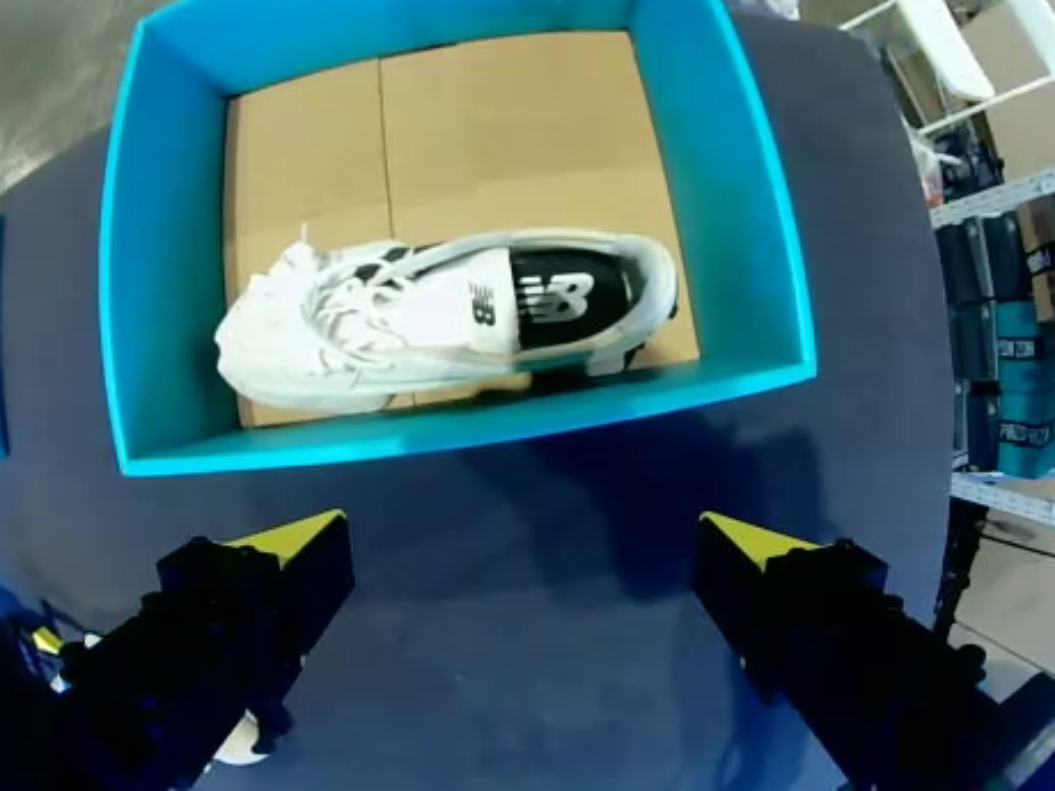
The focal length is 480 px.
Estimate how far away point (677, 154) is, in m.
0.32
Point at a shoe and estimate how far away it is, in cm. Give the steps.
Position in the image: (358, 326)
Opposite edges: (442, 243), (450, 385)
Size in the image = √((450 − 442)² + (385 − 243)²) = 142 px
Real size ≈ 7.3 cm
Depth = focal length × real size / size in the image = 480 × 7.3 / 142 = 24.7 cm
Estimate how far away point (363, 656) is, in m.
0.33
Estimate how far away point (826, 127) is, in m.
0.36
